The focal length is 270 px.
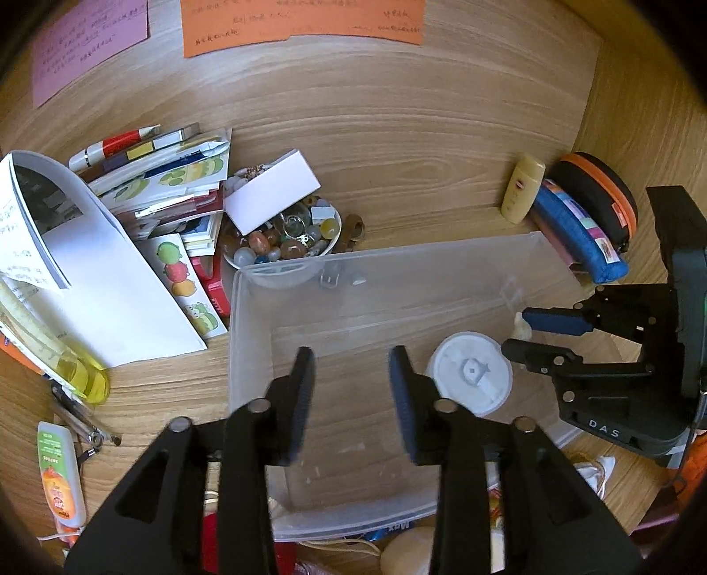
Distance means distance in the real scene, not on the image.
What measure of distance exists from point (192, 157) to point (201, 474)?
181 millimetres

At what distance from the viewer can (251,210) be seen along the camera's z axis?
0.189 metres

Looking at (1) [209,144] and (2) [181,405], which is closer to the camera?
(1) [209,144]

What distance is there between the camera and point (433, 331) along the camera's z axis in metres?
0.228

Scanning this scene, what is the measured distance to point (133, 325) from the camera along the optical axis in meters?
0.162

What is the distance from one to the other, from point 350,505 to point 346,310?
15.7cm

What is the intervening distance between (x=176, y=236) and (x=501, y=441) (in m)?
0.194

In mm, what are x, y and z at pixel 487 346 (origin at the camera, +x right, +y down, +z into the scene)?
(99, 46, 182)

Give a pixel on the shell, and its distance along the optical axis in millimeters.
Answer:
(522, 325), 170 millimeters

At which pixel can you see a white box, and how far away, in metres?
[272, 193], 0.186 metres

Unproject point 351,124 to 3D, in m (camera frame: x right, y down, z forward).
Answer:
(-0.002, -0.156, 0.229)

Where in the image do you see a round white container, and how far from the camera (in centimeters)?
(471,372), 17.0 centimeters

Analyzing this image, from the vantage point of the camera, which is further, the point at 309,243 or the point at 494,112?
the point at 494,112

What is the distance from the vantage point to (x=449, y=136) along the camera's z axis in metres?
0.262

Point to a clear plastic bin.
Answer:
(248, 336)

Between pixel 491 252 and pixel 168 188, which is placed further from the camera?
pixel 491 252

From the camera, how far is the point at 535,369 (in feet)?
0.455

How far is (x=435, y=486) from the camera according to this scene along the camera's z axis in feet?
0.481

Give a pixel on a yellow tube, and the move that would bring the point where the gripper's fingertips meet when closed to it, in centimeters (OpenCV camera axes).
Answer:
(522, 188), offset (22.7, -16.5, 16.8)

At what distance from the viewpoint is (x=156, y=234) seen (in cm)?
13.9

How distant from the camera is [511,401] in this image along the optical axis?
0.184 meters

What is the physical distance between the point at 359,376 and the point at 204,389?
0.129 m
